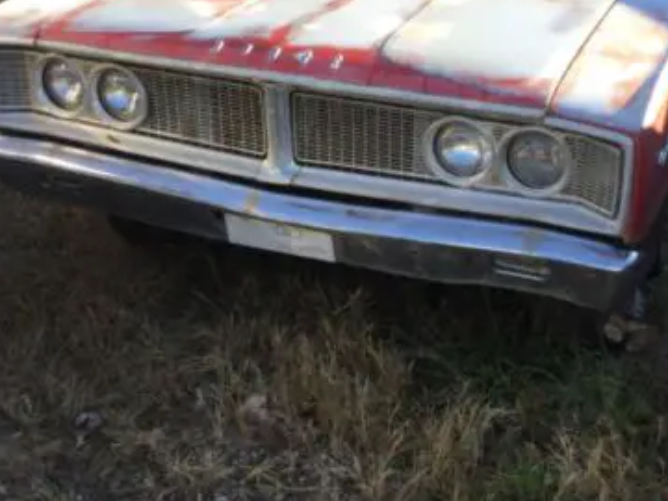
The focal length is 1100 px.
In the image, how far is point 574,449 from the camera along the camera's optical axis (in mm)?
2858

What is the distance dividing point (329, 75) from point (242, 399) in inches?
39.3

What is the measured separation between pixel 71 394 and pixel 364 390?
832mm

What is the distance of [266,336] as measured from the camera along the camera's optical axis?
344 cm

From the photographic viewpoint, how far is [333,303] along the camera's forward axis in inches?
140

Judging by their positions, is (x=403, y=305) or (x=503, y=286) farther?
(x=403, y=305)

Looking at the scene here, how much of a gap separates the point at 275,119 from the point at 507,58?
634 millimetres

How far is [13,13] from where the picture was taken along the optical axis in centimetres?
330

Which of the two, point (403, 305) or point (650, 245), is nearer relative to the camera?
point (650, 245)

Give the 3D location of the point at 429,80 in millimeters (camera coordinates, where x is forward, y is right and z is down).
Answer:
(2699, 236, -420)

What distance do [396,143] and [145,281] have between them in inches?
50.4

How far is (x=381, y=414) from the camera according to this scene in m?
3.07

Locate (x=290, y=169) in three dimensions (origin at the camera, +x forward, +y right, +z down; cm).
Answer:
(299, -12, -22)

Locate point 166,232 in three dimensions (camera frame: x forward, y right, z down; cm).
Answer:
(385, -58, -6)

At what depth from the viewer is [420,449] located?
2.92 metres

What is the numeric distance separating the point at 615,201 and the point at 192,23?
4.13ft

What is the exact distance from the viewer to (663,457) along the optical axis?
294 centimetres

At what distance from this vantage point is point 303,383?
3.15 meters

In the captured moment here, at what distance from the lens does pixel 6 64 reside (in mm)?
3291

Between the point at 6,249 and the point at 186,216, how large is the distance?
128 cm
